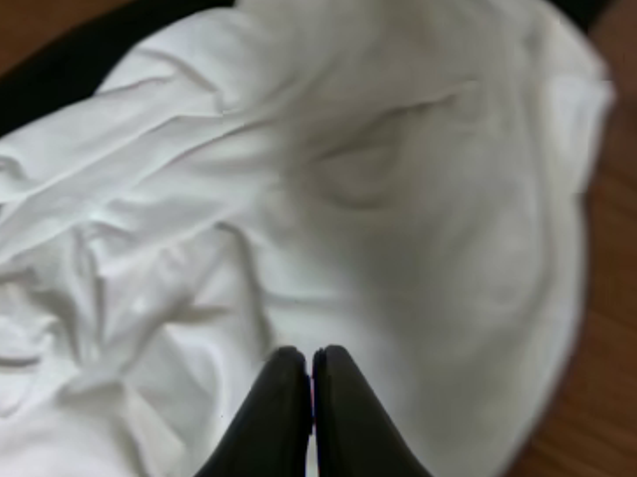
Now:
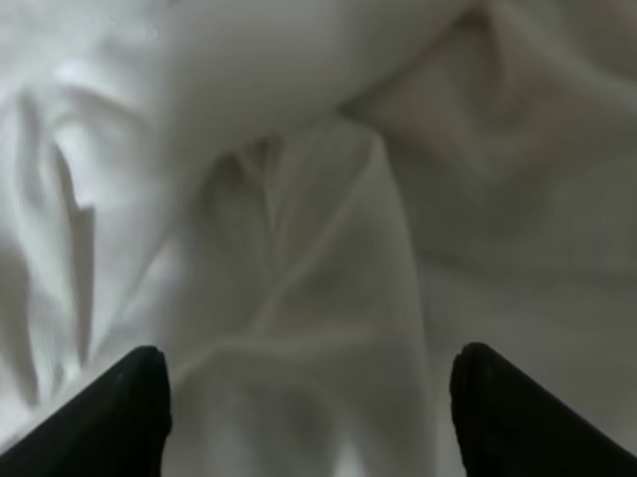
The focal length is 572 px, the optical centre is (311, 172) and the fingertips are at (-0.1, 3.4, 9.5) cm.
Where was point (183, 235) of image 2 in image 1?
[147, 288]
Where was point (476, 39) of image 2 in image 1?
[278, 193]
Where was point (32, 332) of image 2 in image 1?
[78, 332]
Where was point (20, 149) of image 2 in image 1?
[72, 251]
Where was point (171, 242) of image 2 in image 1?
[141, 291]
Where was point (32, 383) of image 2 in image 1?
[78, 357]
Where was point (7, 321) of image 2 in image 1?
[68, 326]
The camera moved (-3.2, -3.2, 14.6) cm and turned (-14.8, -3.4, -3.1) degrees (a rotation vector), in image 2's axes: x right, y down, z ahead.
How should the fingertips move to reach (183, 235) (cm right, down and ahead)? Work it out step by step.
Same point in image 1: (147, 288)
Lens distortion: small
Without the rotation = (147, 288) rotated by (14.8, 3.4, 3.1) degrees = (184, 130)
Disparity in y = 130 − 235 = -105 px
Pixels from centre = 130 − 172 = -42 px
Depth = (focal length × move down − pixels from centre × move ahead) / disparity = (572 × (-3.2) − (-42) × 14.6) / (-105) = (-1830.4 − (-613.2)) / (-105) = -1217.2 / (-105) = 11.6 cm
Right of the camera = (x − centre x) × depth / focal length = (183 − 311) × 11.6 / 572 = -2.6 cm
Down from the camera = (y − centre y) × depth / focal length = (235 − 172) × 11.6 / 572 = 1.3 cm
From the fingertips = (right, down, depth) − fingertips = (-2.6, 1.3, 11.6) − (-0.1, 3.4, 9.5) = (-2.5, -2.1, 2.1) cm
Between the fingers? no
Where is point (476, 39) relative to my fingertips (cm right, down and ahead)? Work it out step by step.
Same point in image 1: (278, 193)
Lens distortion: small
Without the rotation = (278, 193) rotated by (14.8, 3.4, 3.1) degrees = (315, 42)
Disparity in x = 315 − 476 = -161 px
Pixels from centre = 315 − 311 = 4 px
Depth = (focal length × move right − pixels from centre × move ahead) / disparity = (572 × (-3.2) − 4 × 14.6) / (-161) = (-1830.4 − 58.4) / (-161) = -1888.8 / (-161) = 11.7 cm
Right of the camera = (x − centre x) × depth / focal length = (476 − 311) × 11.7 / 572 = 3.4 cm
Down from the camera = (y − centre y) × depth / focal length = (39 − 172) × 11.7 / 572 = -2.7 cm
From the fingertips = (right, down, depth) − fingertips = (3.4, -2.7, 11.7) − (-0.1, 3.4, 9.5) = (3.5, -6.1, 2.2) cm
Between the fingers? no
